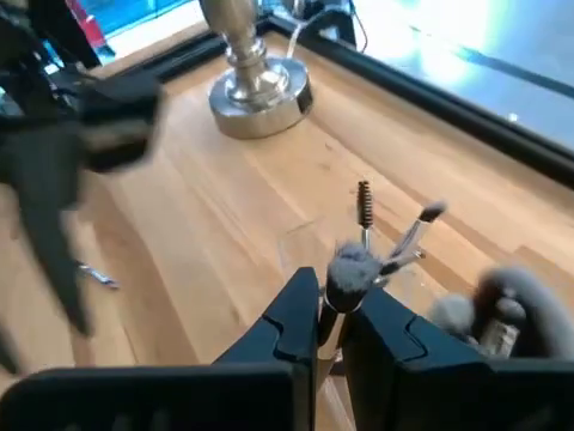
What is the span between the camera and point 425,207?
33.0cm

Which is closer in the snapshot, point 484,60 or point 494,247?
point 494,247

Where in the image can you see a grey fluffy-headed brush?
(349, 278)

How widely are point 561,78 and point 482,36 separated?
1.794 feet

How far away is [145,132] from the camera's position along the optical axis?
0.654 ft

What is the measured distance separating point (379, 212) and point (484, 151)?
12.1 centimetres

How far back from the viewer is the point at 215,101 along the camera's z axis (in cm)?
46.5

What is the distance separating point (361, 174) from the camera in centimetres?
37.6

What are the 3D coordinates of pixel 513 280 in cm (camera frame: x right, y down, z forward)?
(8.6, 2.5, 14.4)

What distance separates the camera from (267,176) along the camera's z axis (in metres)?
0.40

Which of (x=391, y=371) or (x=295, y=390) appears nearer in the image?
(x=295, y=390)

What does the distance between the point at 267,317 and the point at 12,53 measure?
154mm

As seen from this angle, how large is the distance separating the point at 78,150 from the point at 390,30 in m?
2.70

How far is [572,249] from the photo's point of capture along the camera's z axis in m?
0.28

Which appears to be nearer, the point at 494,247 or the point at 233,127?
the point at 494,247

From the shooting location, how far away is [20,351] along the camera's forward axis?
330mm

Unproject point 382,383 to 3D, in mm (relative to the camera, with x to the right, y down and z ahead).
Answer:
(16, 29, 66)

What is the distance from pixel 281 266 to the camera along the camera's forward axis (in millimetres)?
325
